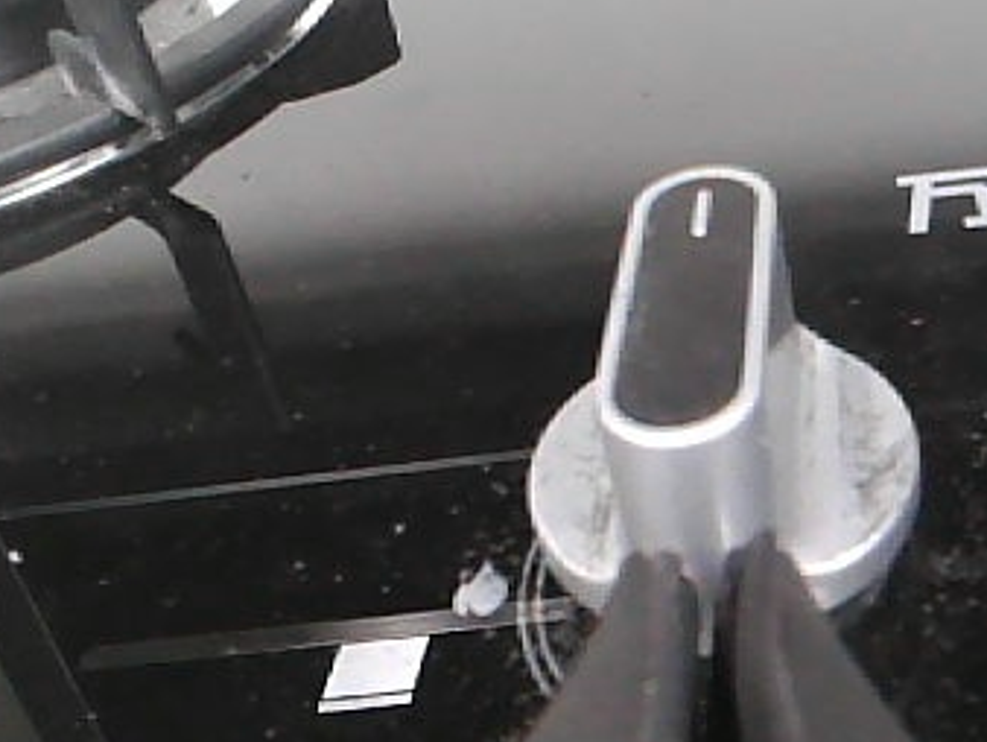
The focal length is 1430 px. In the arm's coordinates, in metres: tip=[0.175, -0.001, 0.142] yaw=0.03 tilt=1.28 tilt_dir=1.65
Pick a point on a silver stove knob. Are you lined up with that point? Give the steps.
Silver stove knob: at (713, 395)
Where the gripper would land if lowered straight down: (703, 655)
Offset right in the image ≈ 0.004 m
Offset up in the image ≈ 0.010 m
Image right, in the arm's axes = (cos(yaw), sin(yaw)) = (cos(0.03), sin(0.03)) = (1.000, 0.030)
Image up, in the arm's axes = (-sin(yaw), cos(yaw)) = (-0.030, 1.000)
Move = offset right * image right + offset up * image up = 0.004 * (1.000, 0.030) + 0.010 * (-0.030, 1.000) = (0.004, 0.010) m
Target = tip + move = (0.175, -0.001) + (0.004, 0.010) = (0.179, 0.009) m
Distance to move = sqrt(0.004^2 + 0.010^2) = 0.011 m
Lined up (within 0.02 m)? 0.011 < 0.02, so yes
